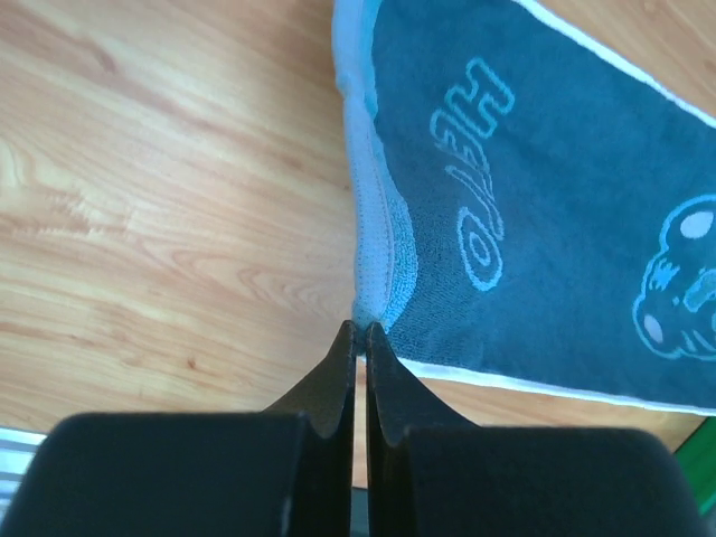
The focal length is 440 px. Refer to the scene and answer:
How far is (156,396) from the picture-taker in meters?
0.319

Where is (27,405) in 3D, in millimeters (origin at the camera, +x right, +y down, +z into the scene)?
(-233, 92, 298)

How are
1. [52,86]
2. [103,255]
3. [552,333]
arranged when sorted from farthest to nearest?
[552,333] > [103,255] > [52,86]

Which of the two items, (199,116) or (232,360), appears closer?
(199,116)

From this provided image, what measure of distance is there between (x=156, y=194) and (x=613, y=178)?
12.73 inches

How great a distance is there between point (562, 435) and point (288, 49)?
25.8 cm

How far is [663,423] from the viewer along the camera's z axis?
0.489 metres

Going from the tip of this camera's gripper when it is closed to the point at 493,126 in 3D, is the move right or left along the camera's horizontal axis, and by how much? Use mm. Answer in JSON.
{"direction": "right", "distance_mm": 86}

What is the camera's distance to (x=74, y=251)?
26.3cm

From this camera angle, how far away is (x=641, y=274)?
37.5 cm

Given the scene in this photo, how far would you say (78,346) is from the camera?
11.37 inches

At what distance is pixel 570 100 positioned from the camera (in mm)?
295

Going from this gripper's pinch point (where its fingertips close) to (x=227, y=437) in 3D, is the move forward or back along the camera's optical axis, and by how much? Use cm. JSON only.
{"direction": "back", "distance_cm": 11.7}

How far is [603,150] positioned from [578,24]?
90mm

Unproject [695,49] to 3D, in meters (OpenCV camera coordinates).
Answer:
(0.231, -0.156, 0.303)

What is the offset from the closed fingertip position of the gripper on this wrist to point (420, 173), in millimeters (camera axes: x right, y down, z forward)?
(34, -80, 116)

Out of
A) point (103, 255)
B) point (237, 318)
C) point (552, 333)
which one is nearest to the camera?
point (103, 255)

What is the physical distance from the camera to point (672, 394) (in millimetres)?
416

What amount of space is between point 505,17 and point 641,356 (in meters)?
0.316

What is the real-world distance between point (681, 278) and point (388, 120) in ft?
1.045

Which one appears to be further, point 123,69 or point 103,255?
point 103,255

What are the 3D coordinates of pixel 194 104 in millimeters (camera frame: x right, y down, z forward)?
(-97, -94, 244)

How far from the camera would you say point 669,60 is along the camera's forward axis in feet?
0.990

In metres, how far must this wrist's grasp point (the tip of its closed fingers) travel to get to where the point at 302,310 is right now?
0.175

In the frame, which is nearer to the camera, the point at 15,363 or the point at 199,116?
the point at 199,116

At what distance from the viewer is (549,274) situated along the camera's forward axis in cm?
33.5

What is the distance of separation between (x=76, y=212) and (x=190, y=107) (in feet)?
0.301
